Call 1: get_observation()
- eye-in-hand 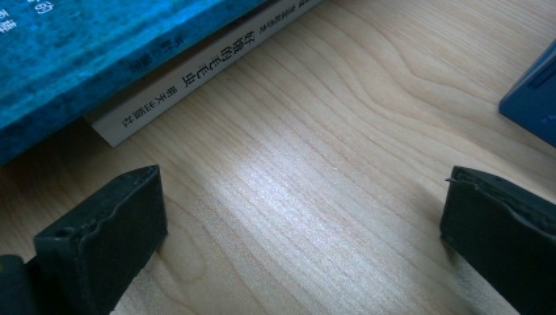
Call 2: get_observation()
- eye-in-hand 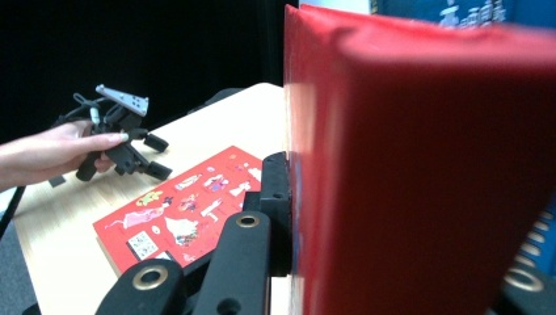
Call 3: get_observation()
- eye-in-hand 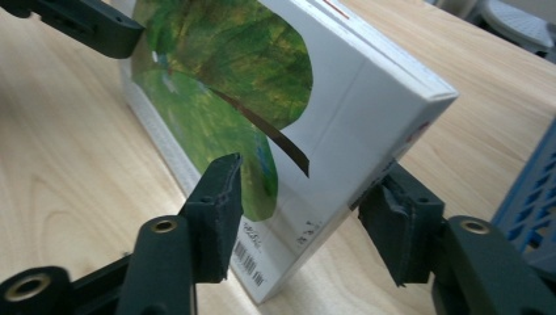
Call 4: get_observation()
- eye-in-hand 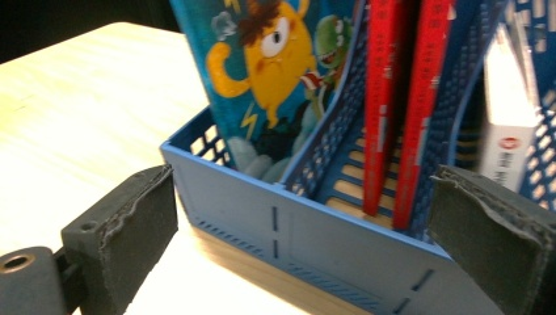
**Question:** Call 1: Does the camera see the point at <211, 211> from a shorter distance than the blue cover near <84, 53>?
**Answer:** no

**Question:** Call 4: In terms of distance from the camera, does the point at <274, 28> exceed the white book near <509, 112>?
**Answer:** yes

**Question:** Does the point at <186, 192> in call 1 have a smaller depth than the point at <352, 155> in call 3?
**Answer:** no

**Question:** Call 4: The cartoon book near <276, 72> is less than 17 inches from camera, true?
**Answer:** yes

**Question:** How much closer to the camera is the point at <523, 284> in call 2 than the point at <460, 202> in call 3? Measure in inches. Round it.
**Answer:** 5

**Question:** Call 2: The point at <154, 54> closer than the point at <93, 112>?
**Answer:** no

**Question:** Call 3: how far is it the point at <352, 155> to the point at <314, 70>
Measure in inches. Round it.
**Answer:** 1

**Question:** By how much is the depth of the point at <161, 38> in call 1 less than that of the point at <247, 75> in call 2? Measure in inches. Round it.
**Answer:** 69

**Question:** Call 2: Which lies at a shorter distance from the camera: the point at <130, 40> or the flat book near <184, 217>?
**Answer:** flat book near <184, 217>

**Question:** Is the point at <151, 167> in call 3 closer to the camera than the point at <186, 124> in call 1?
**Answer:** no

